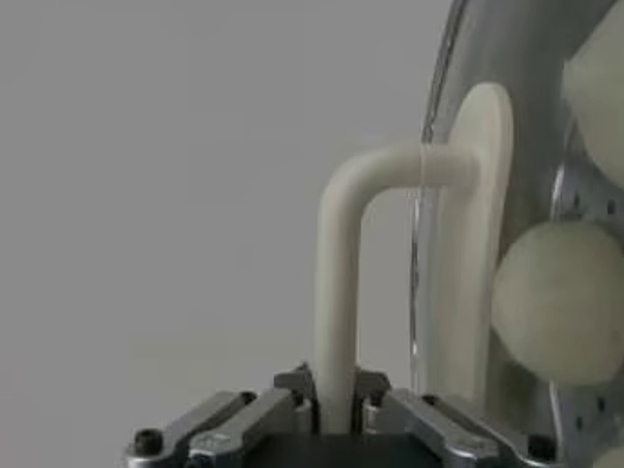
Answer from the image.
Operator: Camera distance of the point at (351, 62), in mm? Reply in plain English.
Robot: Maybe 513 millimeters.
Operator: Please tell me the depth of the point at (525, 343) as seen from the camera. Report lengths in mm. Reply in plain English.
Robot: The point at (525, 343) sits about 258 millimeters away.
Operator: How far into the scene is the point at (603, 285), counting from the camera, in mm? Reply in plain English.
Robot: 251 millimeters from the camera.
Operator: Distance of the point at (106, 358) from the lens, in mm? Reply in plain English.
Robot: Somewhere near 537 millimeters.
